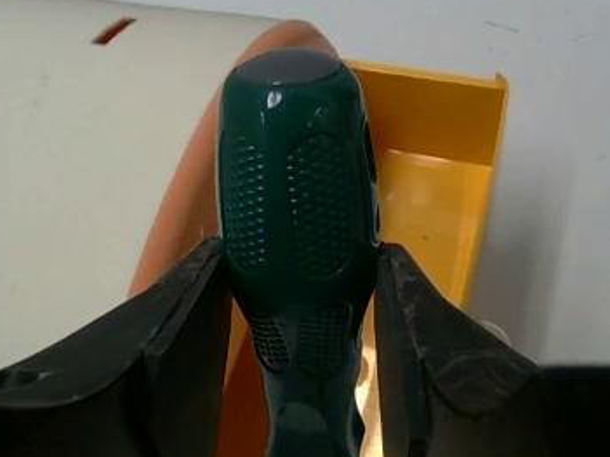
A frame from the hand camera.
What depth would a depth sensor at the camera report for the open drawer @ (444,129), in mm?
335 millimeters

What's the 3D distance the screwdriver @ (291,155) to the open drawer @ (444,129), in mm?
237 millimeters

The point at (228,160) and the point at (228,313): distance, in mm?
38 millimeters

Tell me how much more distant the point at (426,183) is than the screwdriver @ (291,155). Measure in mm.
244 millimeters

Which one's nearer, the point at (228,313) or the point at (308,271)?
The point at (308,271)

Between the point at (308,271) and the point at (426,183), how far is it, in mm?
245 millimeters

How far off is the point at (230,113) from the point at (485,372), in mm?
62 millimeters

